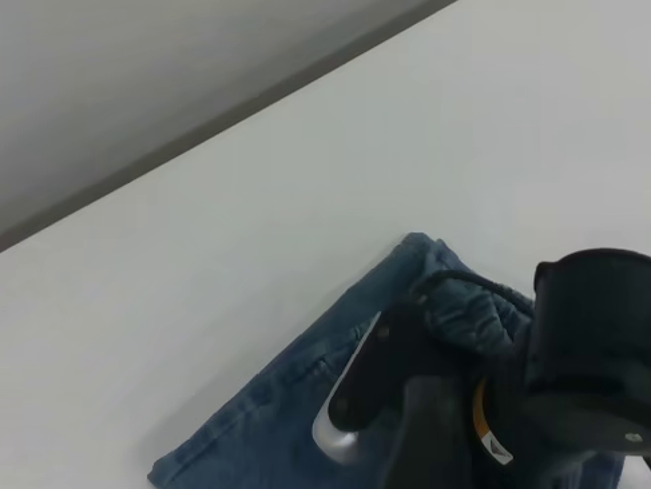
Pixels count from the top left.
Report the point-to-point distance between the point at (290,338) and the pants located at (265,461). Answer in inches. No need to be exact.
Answer:
4 inches
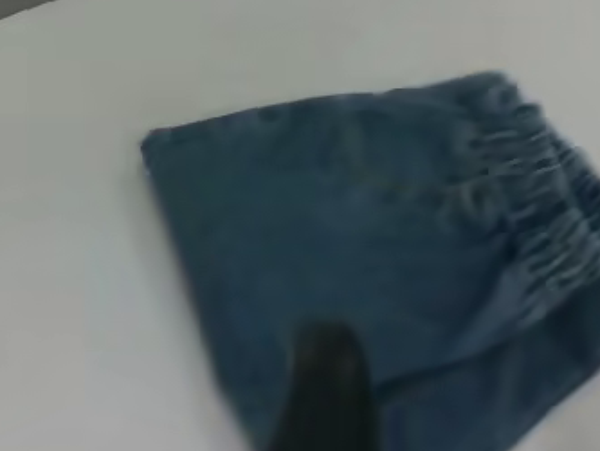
Report the point-to-point distance between the pants located at (379,237) and the point at (310,107). Answer in inches. No need to be exact.
Answer:
4 inches
